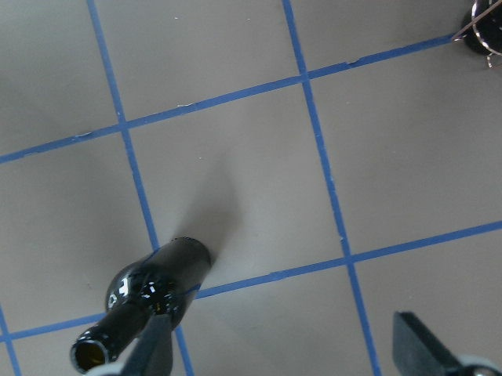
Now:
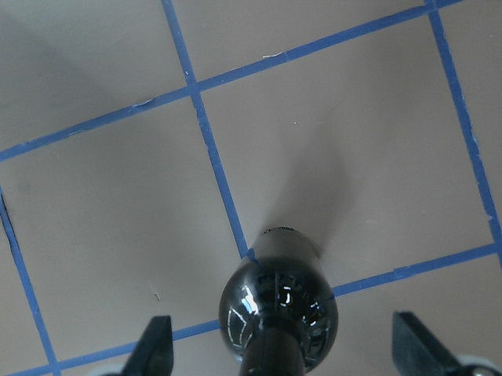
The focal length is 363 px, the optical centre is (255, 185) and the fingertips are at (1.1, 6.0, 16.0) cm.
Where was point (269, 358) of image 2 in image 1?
[114, 321]
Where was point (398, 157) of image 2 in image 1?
[276, 189]
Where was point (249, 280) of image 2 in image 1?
[129, 275]
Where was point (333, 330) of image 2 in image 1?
[182, 310]
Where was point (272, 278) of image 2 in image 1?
[144, 276]
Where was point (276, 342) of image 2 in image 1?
[125, 312]
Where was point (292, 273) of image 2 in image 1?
[158, 274]
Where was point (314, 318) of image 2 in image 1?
[166, 302]
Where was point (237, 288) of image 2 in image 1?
[119, 279]
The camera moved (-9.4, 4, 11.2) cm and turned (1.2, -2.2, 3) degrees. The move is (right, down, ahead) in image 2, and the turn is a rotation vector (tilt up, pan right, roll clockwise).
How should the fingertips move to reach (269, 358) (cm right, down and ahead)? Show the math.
In image 1: (114, 321)
Lens distortion: small
Without the rotation = (114, 321) rotated by (-1.2, 2.2, -3) degrees = (136, 335)
Shift in x = 136 − 269 = -133 px
Pixels from centre = 136 − 255 = -119 px
Depth = (focal length × move right − pixels from centre × move ahead) / shift = (363 × (-9.4) − (-119) × 11.2) / (-133) = (-3412.2 − (-1332.8)) / (-133) = -2079.4 / (-133) = 15.6 cm
Right of the camera = (x − centre x) × depth / focal length = (269 − 255) × 15.6 / 363 = 0.6 cm
Down from the camera = (y − centre y) × depth / focal length = (358 − 185) × 15.6 / 363 = 7.4 cm
Offset = (right, down, depth) − fingertips = (0.6, 7.4, 15.6) − (1.1, 6.0, 16.0) = (-0.5, 1.4, -0.4) cm
Would the fingertips close on that exact spot? maybe
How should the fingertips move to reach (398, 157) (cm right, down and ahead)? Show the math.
In image 1: (276, 189)
Lens distortion: small
Without the rotation = (276, 189) rotated by (-1.2, 2.2, -3) degrees = (290, 195)
Shift in x = 290 − 398 = -108 px
Pixels from centre = 290 − 255 = 35 px
Depth = (focal length × move right − pixels from centre × move ahead) / shift = (363 × (-9.4) − 35 × 11.2) / (-108) = (-3412.2 − 392) / (-108) = -3804.2 / (-108) = 35.2 cm
Right of the camera = (x − centre x) × depth / focal length = (398 − 255) × 35.2 / 363 = 13.9 cm
Down from the camera = (y − centre y) × depth / focal length = (157 − 185) × 35.2 / 363 = -2.7 cm
Offset = (right, down, depth) − fingertips = (13.9, -2.7, 35.2) − (1.1, 6.0, 16.0) = (12.8, -8.7, 19.2) cm
Would the fingertips close on that exact spot? no
